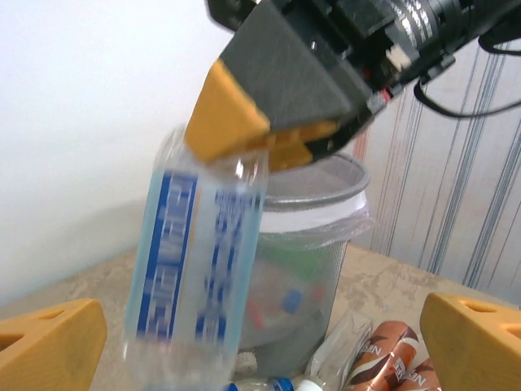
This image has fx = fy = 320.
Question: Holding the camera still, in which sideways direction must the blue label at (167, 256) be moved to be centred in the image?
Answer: right

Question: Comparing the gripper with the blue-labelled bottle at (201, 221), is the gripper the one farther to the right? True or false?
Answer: true

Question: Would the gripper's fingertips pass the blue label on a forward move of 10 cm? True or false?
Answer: true

